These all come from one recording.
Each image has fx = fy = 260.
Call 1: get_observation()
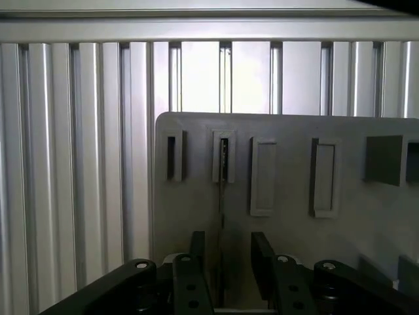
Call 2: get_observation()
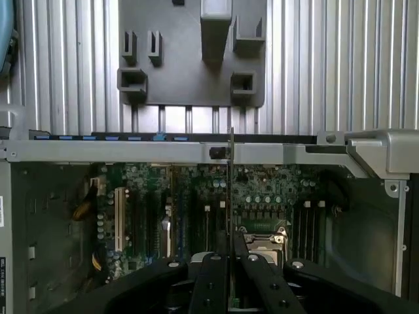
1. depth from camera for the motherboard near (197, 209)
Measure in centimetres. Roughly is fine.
36 centimetres
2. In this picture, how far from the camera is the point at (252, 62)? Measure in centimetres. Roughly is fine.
37 centimetres
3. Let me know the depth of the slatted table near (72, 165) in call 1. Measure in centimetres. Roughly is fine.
21 centimetres
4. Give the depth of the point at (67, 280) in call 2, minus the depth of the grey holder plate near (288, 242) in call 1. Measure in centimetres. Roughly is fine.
10 centimetres
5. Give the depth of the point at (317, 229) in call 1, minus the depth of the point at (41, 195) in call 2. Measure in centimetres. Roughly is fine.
-5 centimetres
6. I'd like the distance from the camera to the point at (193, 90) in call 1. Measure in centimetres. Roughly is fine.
20 centimetres
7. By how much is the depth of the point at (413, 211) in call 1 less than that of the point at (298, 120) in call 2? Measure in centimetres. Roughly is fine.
18 centimetres
